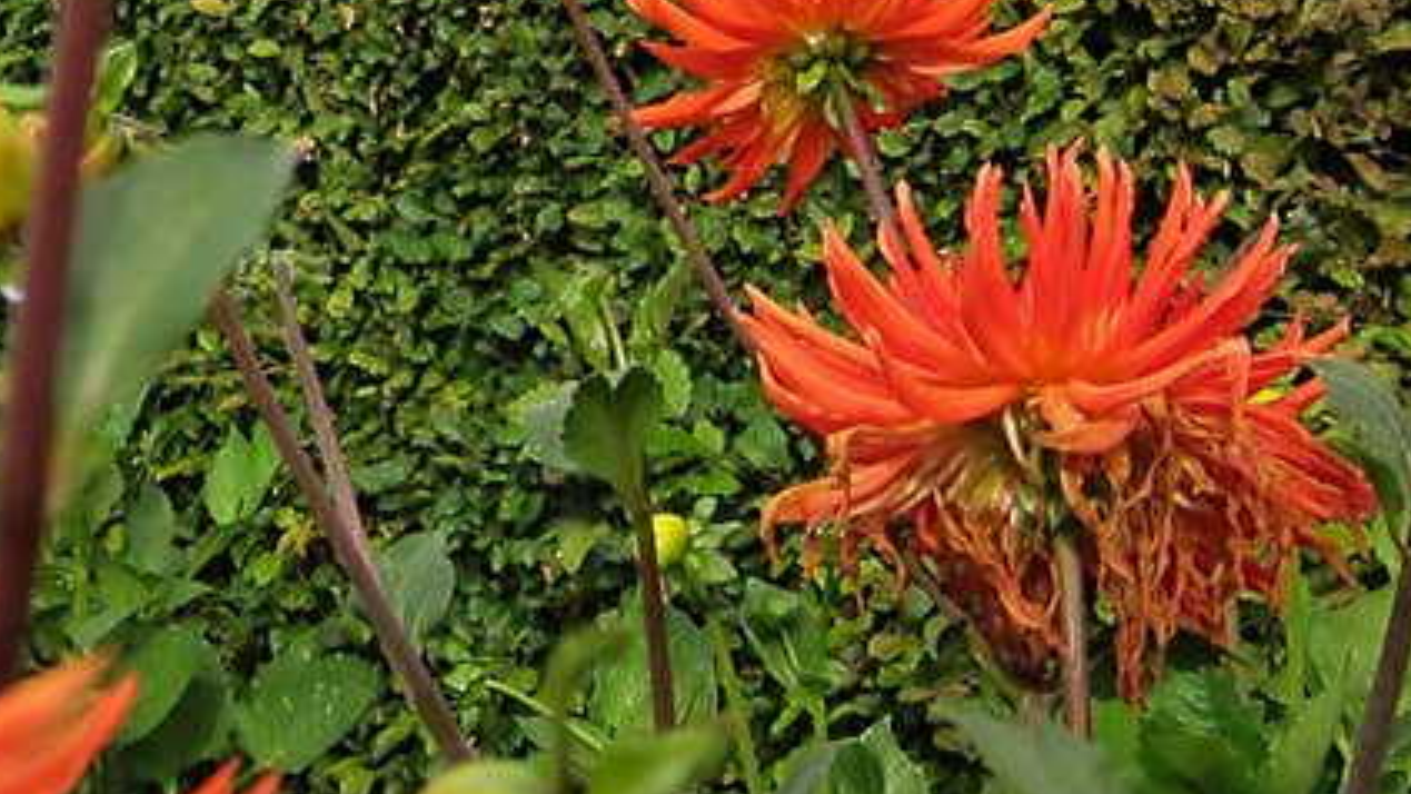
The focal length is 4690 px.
[request] Grasp planning: width of the orange dahlia flower located at <1059, 418>? Answer in a sentence.
[reply] In reality, the orange dahlia flower located at <1059, 418> is 15.1 centimetres wide.
[request] What distance is the serrated green leaf located at <155, 265> from the camera at? Answer in a sentence.
[reply] The picture puts the serrated green leaf located at <155, 265> at a depth of 96.2 centimetres.
